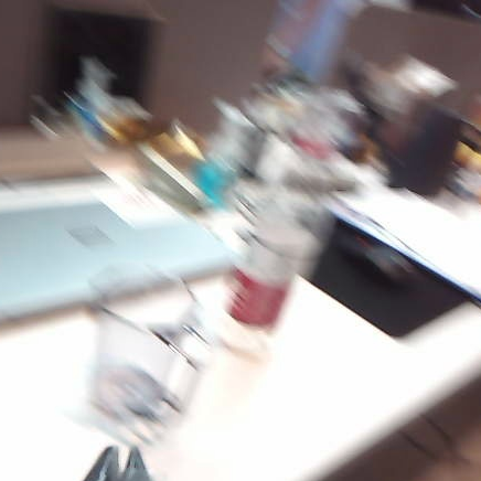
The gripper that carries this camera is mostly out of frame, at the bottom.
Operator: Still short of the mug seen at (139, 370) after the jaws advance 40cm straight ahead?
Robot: no
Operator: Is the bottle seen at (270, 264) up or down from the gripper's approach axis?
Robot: down
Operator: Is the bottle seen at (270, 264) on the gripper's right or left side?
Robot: right
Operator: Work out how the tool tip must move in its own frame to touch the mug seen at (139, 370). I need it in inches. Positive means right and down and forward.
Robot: (-0.6, 6.5, 8.6)
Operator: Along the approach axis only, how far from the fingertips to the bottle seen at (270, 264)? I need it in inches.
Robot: 12.8
